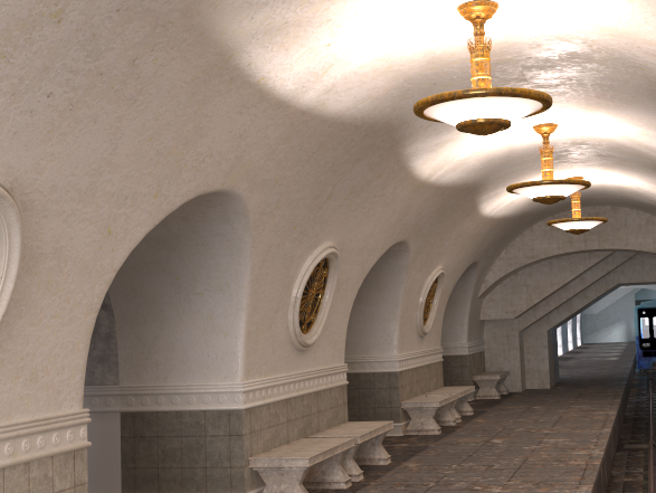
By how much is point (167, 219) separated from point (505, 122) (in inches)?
136

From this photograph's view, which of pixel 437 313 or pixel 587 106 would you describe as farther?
pixel 437 313

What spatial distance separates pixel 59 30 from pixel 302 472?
543 cm

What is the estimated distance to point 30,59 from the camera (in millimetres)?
5233

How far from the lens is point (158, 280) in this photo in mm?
9627

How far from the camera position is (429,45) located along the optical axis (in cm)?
795

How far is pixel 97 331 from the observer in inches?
394

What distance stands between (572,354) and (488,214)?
26374mm

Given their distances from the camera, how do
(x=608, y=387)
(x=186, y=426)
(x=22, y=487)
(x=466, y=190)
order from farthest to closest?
(x=608, y=387), (x=466, y=190), (x=186, y=426), (x=22, y=487)

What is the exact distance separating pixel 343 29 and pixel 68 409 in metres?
3.23

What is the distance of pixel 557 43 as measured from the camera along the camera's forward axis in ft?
26.5

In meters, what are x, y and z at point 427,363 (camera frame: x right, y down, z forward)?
(1.72, 2.02, 17.03)

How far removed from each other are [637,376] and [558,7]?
1458 inches

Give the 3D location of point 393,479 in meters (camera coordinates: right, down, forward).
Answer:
(0.74, 2.58, 11.01)

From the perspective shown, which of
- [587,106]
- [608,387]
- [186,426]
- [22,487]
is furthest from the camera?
[608,387]

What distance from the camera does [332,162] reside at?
31.4ft

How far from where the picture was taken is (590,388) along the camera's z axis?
22.6m

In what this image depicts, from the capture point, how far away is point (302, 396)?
436 inches

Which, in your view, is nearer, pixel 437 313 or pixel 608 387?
pixel 437 313

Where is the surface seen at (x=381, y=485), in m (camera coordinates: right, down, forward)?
(0.58, 2.55, 10.60)

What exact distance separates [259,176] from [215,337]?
1921 millimetres

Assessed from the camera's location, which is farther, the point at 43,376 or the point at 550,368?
the point at 550,368

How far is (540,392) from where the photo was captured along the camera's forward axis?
2205 centimetres
